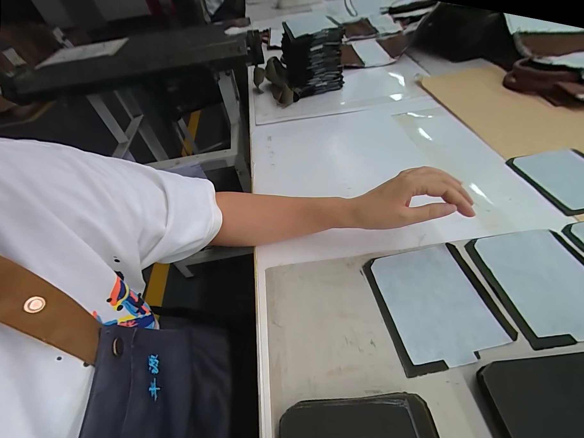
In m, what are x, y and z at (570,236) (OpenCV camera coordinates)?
(0.372, 0.024, 0.331)

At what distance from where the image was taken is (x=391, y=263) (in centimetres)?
32.9

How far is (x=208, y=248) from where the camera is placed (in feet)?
3.519

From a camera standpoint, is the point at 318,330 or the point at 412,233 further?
the point at 412,233

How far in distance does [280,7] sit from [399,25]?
516mm

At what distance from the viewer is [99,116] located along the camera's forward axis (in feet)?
2.412

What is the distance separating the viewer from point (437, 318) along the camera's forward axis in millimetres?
282

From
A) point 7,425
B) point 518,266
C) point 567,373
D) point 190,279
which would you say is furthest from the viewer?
point 190,279

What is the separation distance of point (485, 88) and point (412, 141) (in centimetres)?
38.3

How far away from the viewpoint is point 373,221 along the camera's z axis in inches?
12.02

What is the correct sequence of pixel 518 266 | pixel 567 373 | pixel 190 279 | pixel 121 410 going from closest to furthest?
1. pixel 121 410
2. pixel 567 373
3. pixel 518 266
4. pixel 190 279

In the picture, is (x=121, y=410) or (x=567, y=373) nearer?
(x=121, y=410)

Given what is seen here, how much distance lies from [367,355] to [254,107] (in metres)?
0.621

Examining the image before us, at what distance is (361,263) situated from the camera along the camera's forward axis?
33.4 centimetres

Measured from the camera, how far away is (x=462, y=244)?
0.336 metres

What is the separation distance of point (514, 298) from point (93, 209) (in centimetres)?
44.5

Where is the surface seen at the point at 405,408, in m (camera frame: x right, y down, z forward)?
(0.102, 0.170, 0.222)

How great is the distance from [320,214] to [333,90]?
49.1 cm

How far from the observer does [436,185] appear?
29.3 cm

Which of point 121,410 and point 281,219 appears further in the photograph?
point 281,219

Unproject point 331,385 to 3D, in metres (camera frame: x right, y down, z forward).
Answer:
(0.040, 0.169, 0.252)

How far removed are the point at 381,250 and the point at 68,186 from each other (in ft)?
1.123

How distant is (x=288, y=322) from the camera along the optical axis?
293 mm
